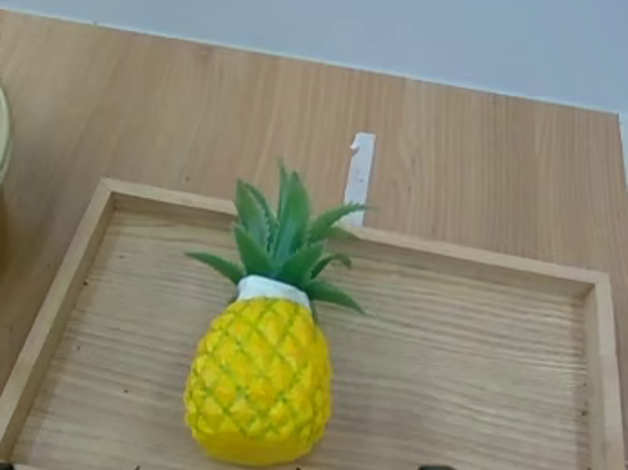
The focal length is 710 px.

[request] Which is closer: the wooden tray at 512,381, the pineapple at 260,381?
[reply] the pineapple
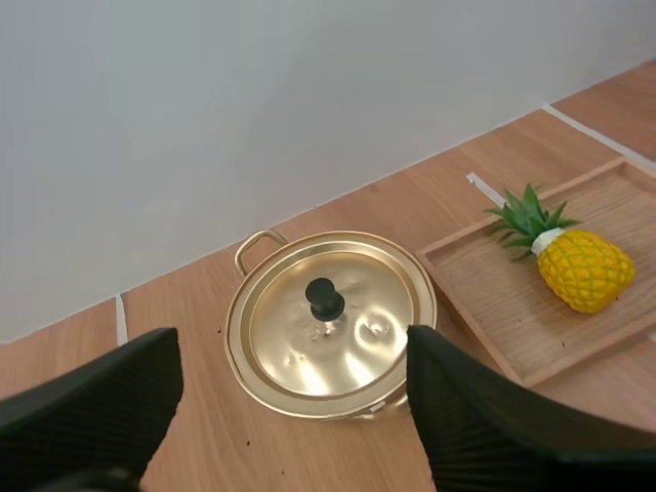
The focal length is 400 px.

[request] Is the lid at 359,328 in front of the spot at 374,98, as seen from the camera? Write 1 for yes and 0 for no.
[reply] 1
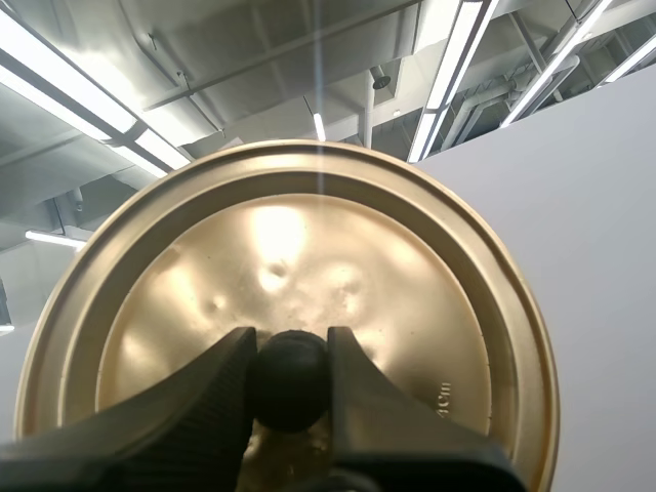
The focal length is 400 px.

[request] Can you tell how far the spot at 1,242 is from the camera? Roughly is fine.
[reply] 2894 millimeters
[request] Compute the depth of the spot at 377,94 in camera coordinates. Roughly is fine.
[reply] 2997 millimeters
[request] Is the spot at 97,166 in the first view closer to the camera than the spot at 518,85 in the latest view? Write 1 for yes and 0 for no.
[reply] 1
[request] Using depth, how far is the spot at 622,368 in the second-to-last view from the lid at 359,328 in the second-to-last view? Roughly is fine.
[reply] 213 millimeters
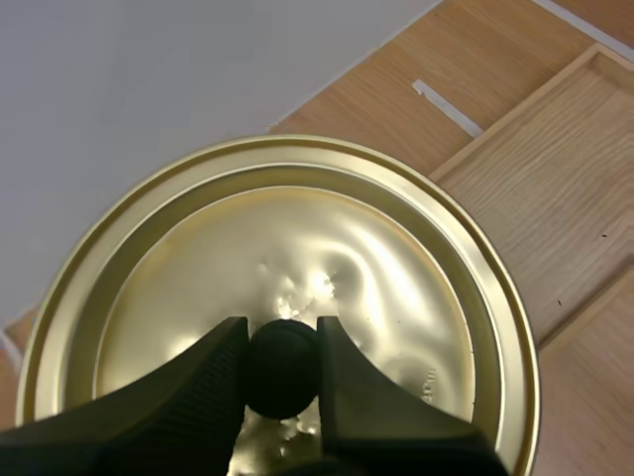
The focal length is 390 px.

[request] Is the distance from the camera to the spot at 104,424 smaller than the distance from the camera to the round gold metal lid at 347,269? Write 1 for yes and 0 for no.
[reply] 1
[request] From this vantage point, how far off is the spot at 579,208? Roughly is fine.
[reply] 314 millimeters
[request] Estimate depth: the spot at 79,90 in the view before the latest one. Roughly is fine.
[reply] 1128 millimeters
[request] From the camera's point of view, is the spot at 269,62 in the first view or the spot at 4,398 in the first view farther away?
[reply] the spot at 269,62 in the first view
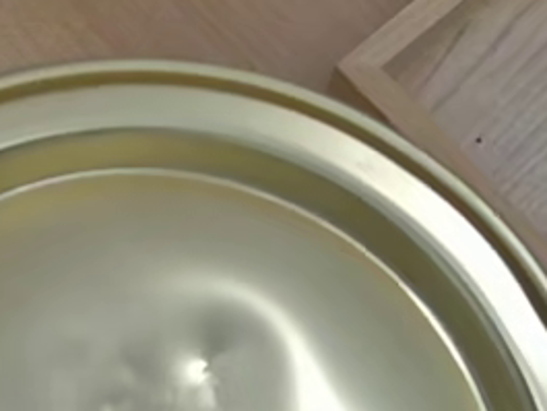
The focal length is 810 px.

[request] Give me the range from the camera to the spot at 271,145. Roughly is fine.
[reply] 148 millimeters
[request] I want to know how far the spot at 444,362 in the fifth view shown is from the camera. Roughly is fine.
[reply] 141 millimeters
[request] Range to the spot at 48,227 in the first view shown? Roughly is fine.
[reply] 368 millimeters
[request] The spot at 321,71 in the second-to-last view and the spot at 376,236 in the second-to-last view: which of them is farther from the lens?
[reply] the spot at 321,71 in the second-to-last view
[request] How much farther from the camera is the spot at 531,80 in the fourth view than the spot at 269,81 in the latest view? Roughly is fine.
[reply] 218 millimeters
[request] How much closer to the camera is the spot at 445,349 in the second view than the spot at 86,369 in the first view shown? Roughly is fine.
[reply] 214 millimeters
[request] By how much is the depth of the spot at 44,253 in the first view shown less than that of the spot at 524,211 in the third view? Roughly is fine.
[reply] 121 millimeters
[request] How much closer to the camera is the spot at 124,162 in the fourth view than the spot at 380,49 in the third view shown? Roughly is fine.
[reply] 1924 millimeters
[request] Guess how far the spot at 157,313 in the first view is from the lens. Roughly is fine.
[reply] 330 millimeters
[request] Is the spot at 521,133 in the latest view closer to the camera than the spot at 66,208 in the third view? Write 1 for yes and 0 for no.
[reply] 1
